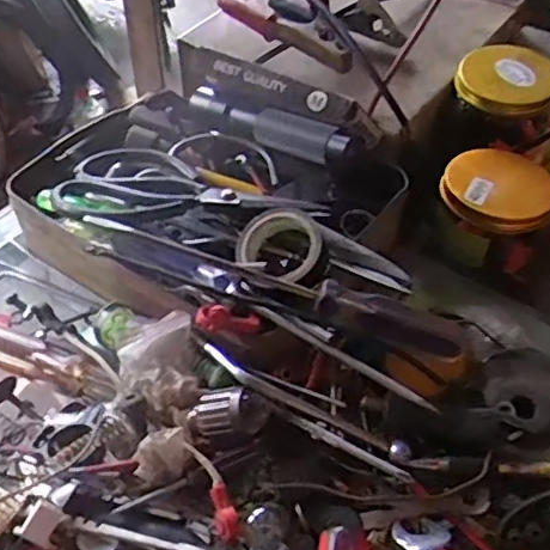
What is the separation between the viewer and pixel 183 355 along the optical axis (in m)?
0.42

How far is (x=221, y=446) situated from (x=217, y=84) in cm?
29.1

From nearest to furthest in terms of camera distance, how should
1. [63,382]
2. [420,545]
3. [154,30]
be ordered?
[420,545]
[63,382]
[154,30]

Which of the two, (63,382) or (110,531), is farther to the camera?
(63,382)

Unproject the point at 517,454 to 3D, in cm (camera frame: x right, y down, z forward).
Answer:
(14.7, 11.0, 42.1)

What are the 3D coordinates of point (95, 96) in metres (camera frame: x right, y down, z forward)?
(-0.636, -0.632, 2.447)

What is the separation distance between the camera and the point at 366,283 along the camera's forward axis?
0.45m

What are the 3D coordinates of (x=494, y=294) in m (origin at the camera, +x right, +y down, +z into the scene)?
(0.172, 0.015, 0.541)

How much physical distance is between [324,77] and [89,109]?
2060mm

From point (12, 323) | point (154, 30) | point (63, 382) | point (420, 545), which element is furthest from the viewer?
point (154, 30)

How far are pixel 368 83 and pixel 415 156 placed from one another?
0.07 metres

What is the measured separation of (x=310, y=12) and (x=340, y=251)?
276mm

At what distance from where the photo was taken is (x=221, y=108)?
550 mm

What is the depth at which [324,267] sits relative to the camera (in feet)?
1.51

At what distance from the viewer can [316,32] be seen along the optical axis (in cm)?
56.6

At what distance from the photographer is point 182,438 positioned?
392 millimetres

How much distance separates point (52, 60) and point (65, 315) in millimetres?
2076

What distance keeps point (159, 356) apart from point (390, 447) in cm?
14.8

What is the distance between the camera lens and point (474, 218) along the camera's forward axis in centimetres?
51.2

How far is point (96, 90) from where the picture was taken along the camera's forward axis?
2425 mm

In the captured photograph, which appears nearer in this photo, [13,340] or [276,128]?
[13,340]

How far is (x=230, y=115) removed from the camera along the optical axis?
546 mm

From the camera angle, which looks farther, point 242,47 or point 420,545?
point 242,47
